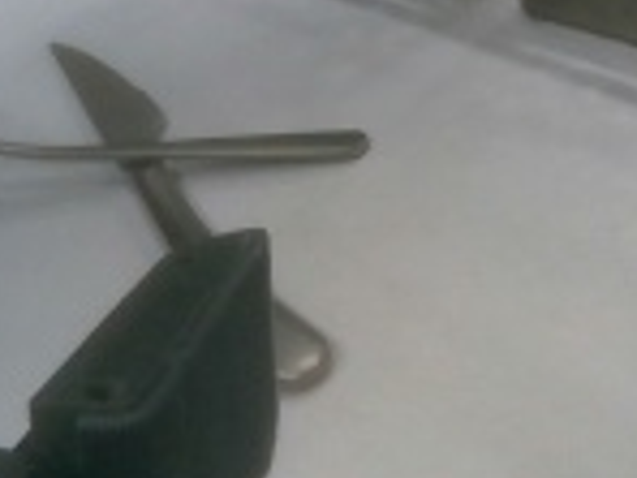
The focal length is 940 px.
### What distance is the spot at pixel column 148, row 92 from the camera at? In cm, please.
34.8 cm

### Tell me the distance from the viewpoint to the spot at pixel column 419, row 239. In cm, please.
25.4 cm

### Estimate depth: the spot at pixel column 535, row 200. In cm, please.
25.1 cm

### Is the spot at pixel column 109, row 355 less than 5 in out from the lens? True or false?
true

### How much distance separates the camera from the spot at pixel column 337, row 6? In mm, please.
355 mm

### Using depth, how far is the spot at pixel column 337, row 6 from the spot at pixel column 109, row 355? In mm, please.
294 mm

